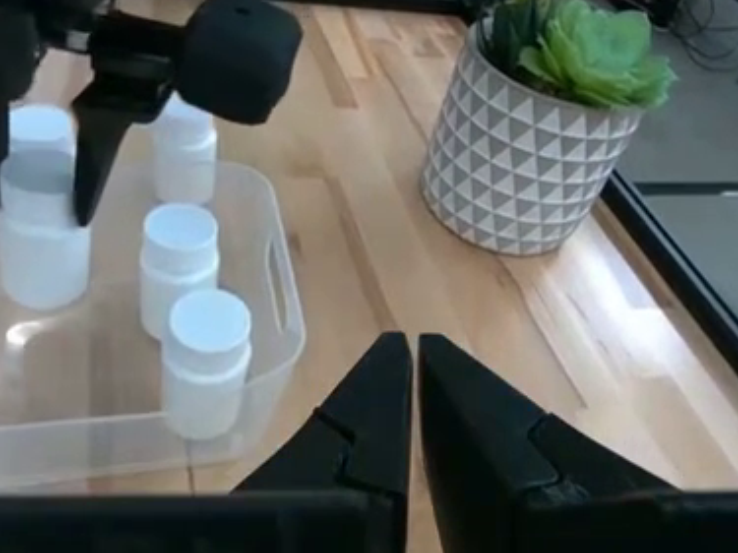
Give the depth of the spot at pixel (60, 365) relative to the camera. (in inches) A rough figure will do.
~13 inches
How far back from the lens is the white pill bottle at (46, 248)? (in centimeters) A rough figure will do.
~29 centimeters
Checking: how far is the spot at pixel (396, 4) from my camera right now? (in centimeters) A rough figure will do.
~73 centimeters
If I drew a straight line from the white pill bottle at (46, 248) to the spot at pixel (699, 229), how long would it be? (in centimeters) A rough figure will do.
~226 centimeters
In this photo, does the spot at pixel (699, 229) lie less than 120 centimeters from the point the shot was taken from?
No
